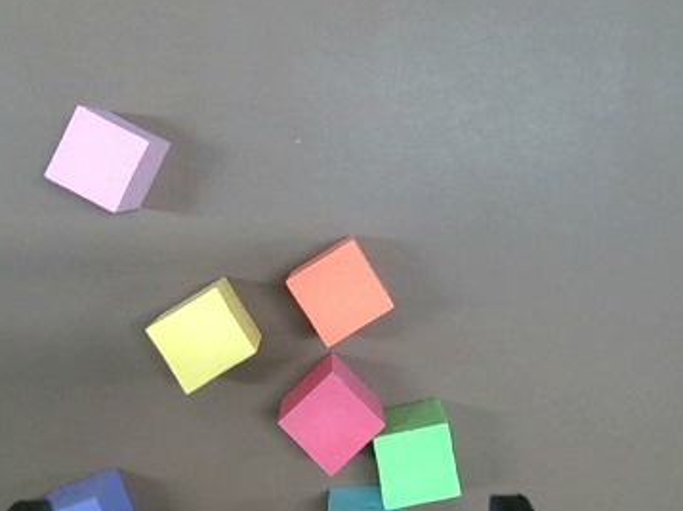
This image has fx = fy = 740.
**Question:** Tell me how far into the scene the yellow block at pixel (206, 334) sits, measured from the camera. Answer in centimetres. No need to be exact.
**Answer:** Looks like 56cm.

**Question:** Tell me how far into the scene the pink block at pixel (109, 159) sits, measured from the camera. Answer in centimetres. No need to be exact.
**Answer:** Looks like 54cm.

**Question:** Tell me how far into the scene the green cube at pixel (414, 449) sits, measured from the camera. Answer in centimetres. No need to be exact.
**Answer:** Looks like 56cm.

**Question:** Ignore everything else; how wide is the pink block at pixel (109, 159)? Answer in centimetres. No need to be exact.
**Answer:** I'd say 8cm.

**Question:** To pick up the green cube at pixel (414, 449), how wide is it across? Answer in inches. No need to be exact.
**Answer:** roughly 2in

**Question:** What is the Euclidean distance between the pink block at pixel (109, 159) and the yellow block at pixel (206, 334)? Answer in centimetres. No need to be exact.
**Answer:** Just about 15cm.

